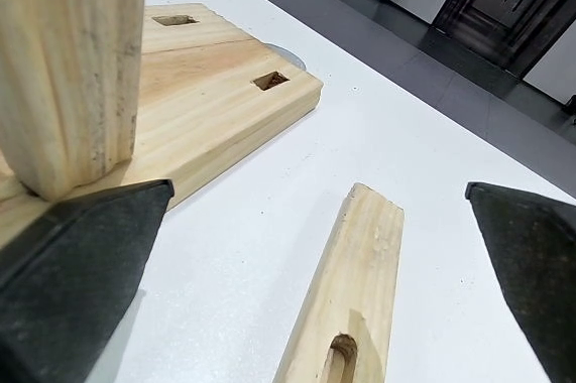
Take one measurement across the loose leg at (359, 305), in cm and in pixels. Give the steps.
Real size ≈ 3.7 cm
Opposite edges: (309, 286), (391, 317)
Apparent size = √((391 − 309)² + (317 − 286)²) = 88 px
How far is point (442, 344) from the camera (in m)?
0.155
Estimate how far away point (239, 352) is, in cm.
11.7
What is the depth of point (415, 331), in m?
0.154
